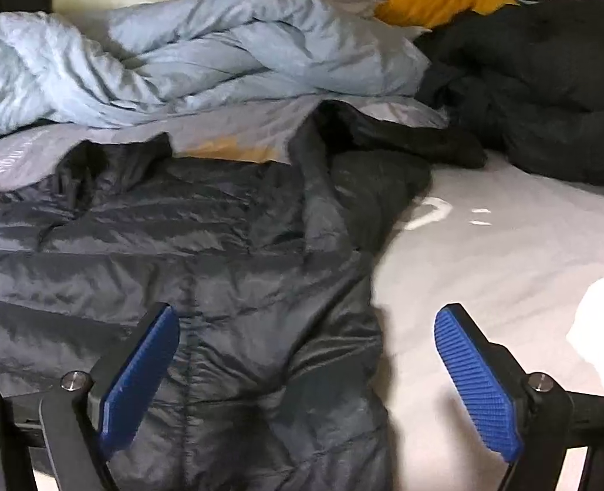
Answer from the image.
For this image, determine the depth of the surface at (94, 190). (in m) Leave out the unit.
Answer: 0.376
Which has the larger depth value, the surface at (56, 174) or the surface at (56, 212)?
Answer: surface at (56, 174)
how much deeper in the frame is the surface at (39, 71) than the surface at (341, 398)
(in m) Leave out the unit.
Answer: 0.444
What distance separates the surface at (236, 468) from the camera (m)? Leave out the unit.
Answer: 0.136
